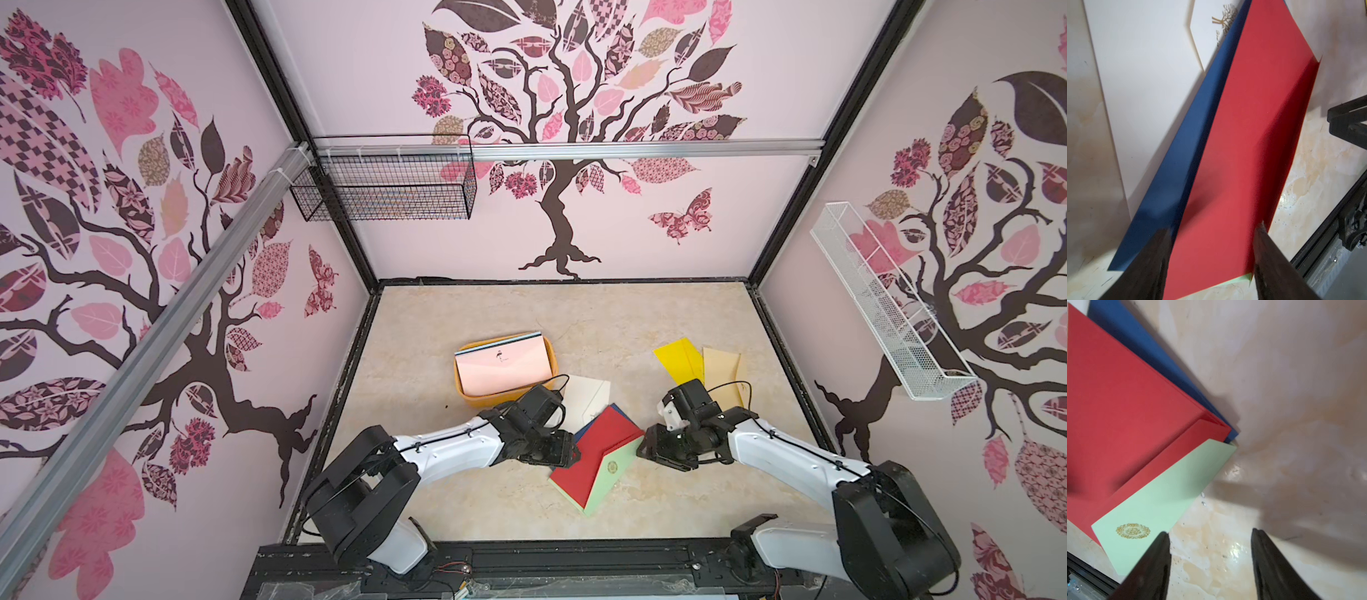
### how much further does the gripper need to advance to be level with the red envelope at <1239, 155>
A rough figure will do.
0.06 m

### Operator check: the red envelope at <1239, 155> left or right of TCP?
right

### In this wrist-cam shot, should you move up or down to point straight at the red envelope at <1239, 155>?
up

